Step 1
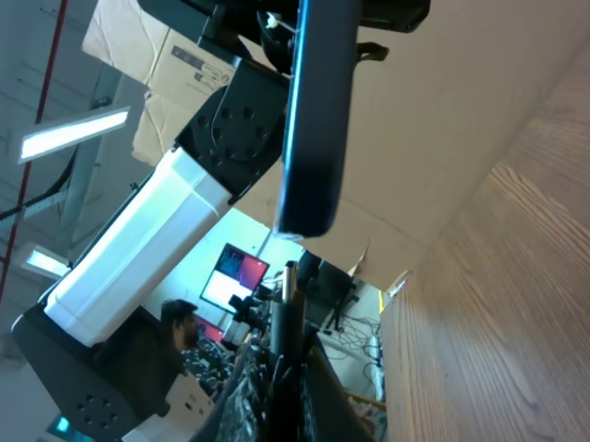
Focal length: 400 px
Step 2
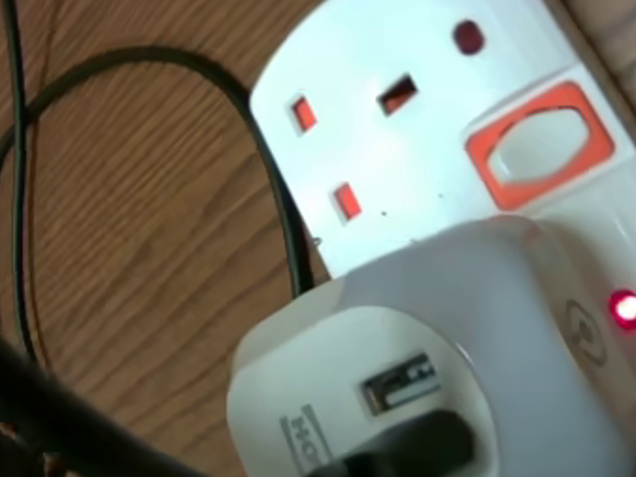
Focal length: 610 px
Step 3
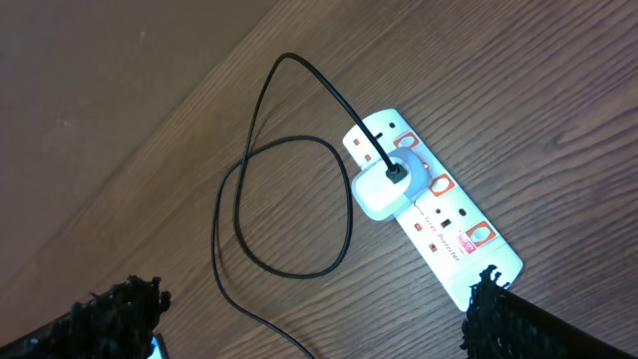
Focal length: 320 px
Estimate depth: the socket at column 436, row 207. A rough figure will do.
30 centimetres.
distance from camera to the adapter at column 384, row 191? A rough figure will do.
29 centimetres.
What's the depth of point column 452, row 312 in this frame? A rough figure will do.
30 centimetres.
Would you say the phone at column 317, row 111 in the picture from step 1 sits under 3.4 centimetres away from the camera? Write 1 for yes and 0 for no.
0
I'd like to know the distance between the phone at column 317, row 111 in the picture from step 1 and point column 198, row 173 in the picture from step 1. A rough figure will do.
23 centimetres.
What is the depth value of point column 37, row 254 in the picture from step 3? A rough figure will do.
69 centimetres.
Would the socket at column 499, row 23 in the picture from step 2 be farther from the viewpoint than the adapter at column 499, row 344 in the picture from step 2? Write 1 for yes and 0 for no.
1
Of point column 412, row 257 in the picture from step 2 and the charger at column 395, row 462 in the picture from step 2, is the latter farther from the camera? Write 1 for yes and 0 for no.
0
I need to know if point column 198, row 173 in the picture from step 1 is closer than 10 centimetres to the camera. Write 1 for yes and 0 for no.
0
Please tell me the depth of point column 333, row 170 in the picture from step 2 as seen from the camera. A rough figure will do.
13 centimetres.
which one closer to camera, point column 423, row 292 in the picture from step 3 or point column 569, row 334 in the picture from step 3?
Point column 569, row 334 in the picture from step 3.
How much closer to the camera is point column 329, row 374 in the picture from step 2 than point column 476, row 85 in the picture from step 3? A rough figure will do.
23 centimetres.
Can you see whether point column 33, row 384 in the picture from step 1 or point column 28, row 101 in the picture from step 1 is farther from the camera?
Point column 33, row 384 in the picture from step 1.
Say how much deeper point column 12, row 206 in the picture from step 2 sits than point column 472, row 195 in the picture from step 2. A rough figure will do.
16 centimetres.
